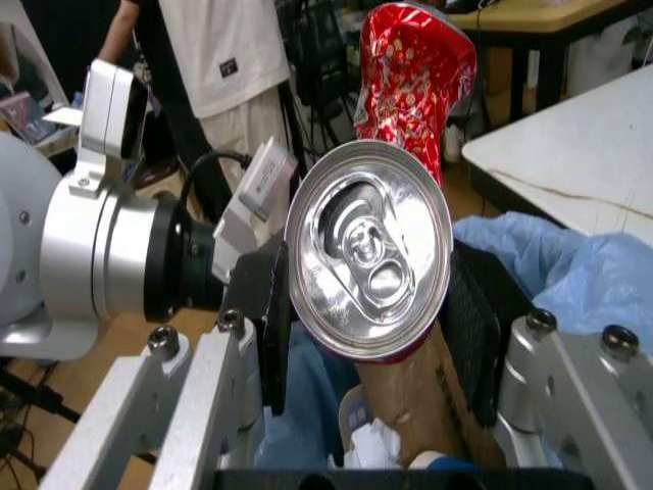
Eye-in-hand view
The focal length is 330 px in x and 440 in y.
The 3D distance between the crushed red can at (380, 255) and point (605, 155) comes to forty-six centimetres.
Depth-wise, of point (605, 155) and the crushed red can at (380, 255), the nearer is the crushed red can at (380, 255).
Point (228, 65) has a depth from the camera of ninety-five centimetres.
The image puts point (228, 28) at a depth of ninety-two centimetres.
